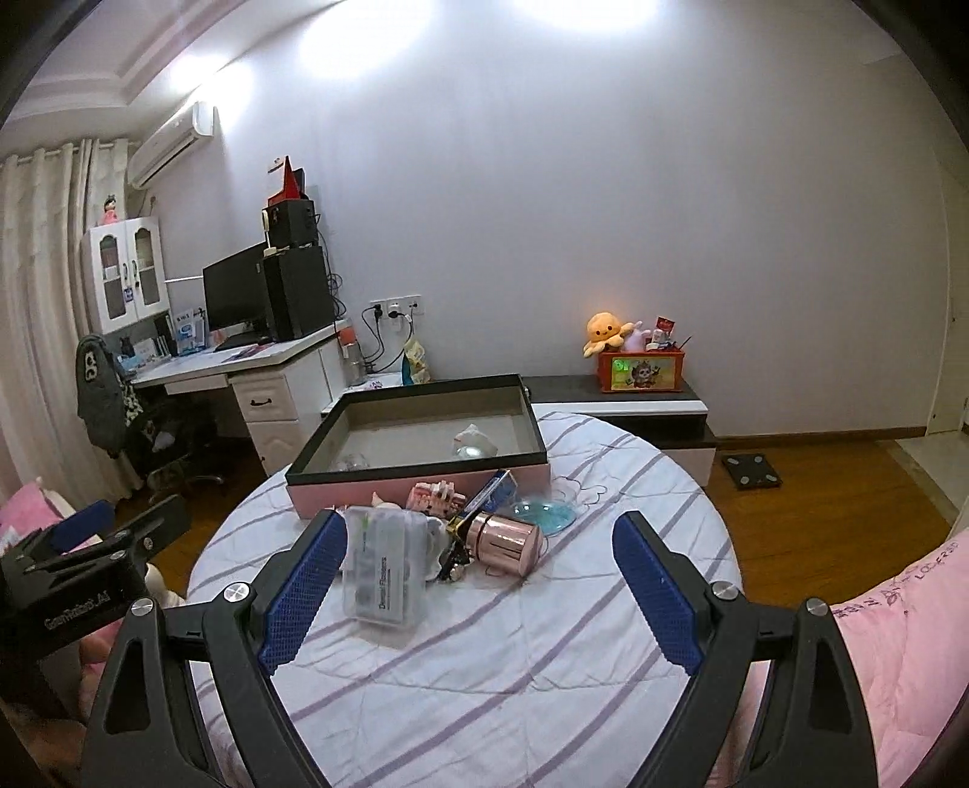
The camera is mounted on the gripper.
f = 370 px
> Any idea how wide the copper cylinder is?
6.0 cm
> How far away does the copper cylinder sit from the point where this was shot?
28.2 cm
